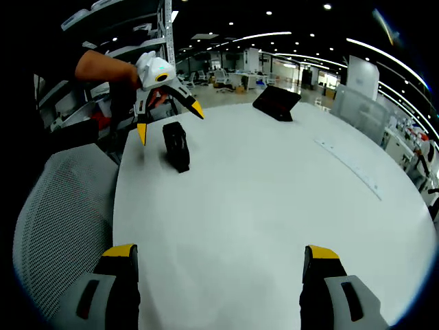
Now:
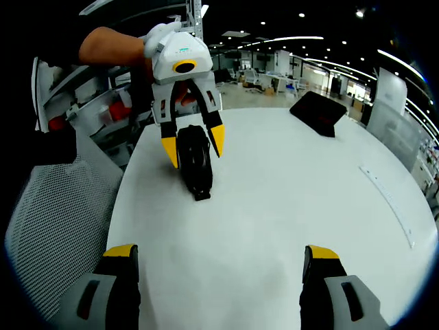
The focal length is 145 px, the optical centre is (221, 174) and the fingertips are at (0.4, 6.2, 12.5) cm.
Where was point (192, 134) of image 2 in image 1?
[173, 126]
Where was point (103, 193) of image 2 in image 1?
[102, 193]
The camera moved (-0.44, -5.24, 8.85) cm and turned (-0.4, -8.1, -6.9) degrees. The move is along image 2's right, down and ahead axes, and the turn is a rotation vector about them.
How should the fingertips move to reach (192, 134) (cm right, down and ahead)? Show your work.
In image 1: (173, 126)
Lens distortion: too large to triangulate
Depth by eye ≈ 21.0 cm
Right of the camera ≈ -4.4 cm
Down from the camera ≈ -6.0 cm
Offset = (right, down, depth) − fingertips = (-4.4, -6.0, 21.0) − (0.4, 6.2, 12.5) = (-4.8, -12.2, 8.5) cm
Would the fingertips close on that exact spot? no
